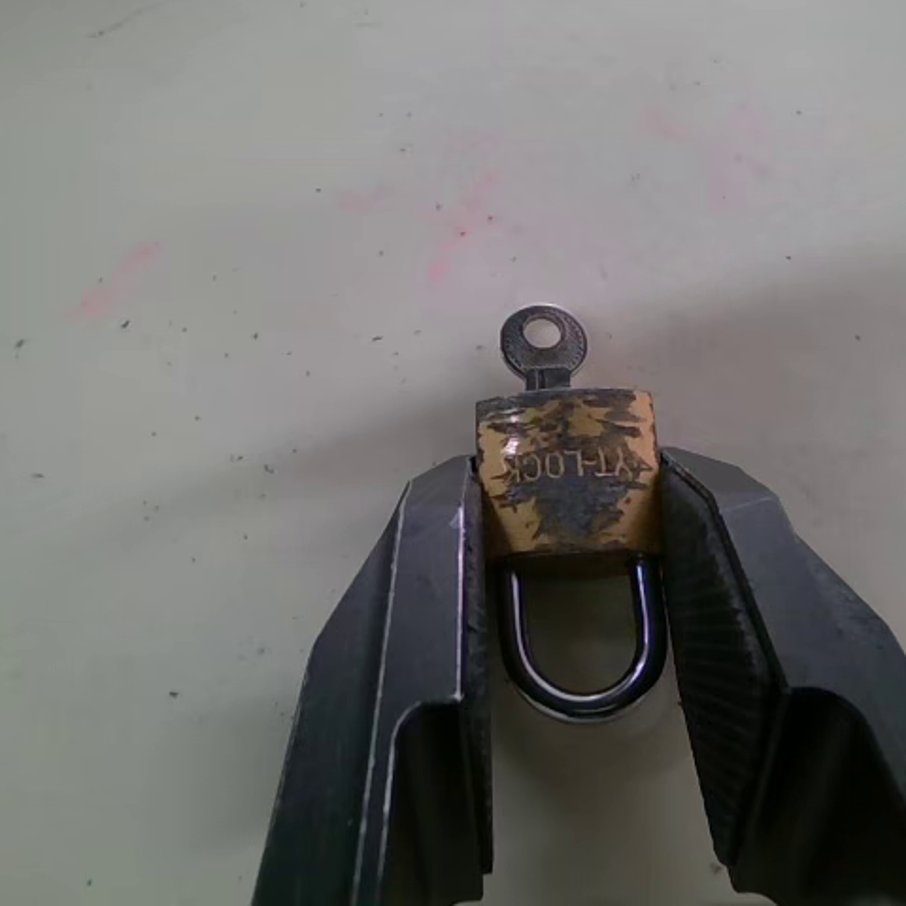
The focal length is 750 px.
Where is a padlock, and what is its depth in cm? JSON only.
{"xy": [569, 457], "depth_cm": 9.2}
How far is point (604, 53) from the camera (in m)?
0.144
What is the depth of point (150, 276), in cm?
12.7
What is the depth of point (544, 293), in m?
0.126
